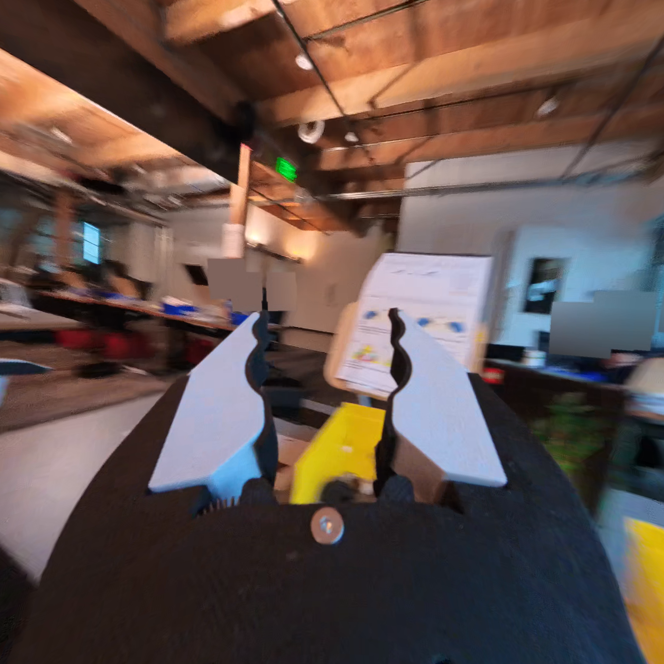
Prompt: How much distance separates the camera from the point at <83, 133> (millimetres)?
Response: about 4745mm

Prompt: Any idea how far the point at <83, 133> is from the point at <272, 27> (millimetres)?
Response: about 4323mm

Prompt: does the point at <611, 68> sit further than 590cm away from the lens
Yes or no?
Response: no

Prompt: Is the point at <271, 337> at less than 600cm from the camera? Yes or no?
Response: yes

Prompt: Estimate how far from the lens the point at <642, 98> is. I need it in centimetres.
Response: about 283.4cm

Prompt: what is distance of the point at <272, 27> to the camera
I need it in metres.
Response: about 2.554m

